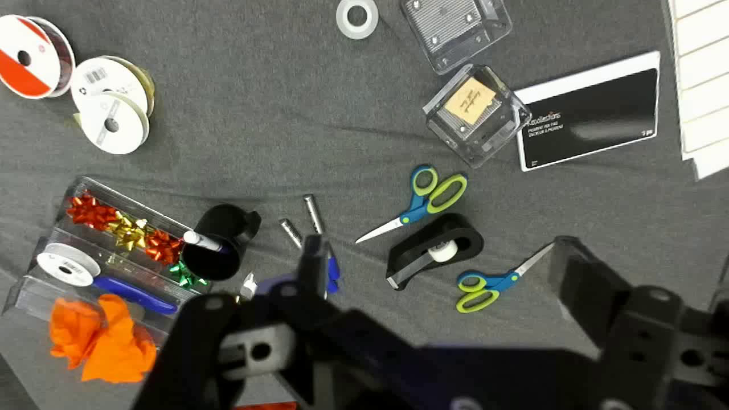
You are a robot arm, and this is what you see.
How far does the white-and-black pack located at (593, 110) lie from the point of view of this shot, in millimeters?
It's roughly 604 millimeters from the lens.
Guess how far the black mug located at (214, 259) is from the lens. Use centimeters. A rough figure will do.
It's 63 centimeters away.
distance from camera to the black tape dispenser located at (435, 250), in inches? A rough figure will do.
The black tape dispenser located at (435, 250) sits about 26 inches away.
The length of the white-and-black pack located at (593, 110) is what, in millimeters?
Probably 202 millimeters.
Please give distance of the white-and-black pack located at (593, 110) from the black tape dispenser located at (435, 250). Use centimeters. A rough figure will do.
I get 31 centimeters.
